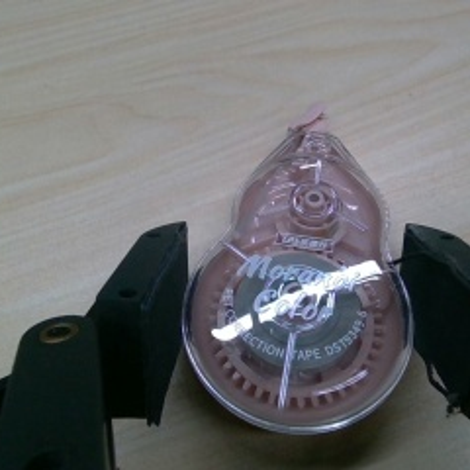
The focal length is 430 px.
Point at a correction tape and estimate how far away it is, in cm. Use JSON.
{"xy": [296, 316], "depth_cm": 8.1}
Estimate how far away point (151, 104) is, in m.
0.154
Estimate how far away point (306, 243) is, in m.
0.090
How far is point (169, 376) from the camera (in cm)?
8.4
